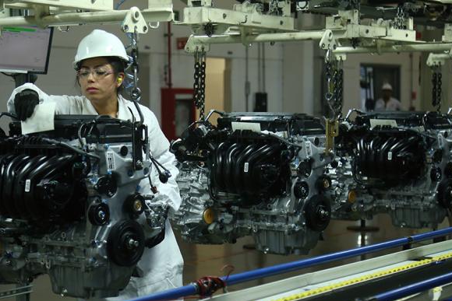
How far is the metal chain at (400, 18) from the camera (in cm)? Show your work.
Edges: (401, 3), (399, 28)
Physical span ≈ 23.6 cm
Span in pixels = sqrt((401 - 399)^2 + (28 - 3)^2) = 25 px
Focal length ≈ 800 px
Distance = focal length * physical span / span in pixels = 800 * 23.6 / 25 = 755.2 cm
